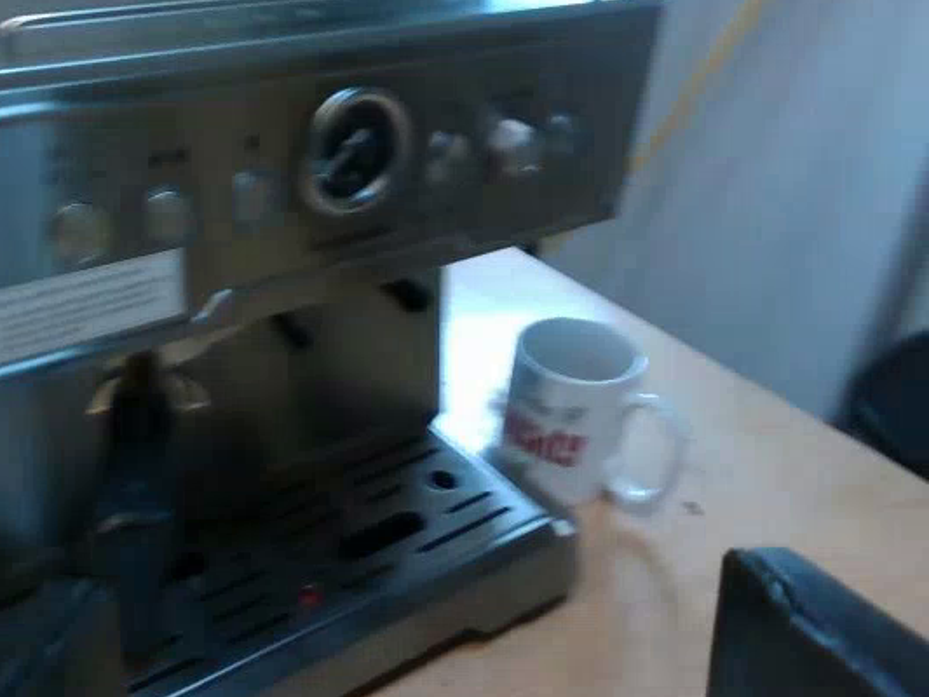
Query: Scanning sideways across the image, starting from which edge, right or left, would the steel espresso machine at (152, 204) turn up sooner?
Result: left
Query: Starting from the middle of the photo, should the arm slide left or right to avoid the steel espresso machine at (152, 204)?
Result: right
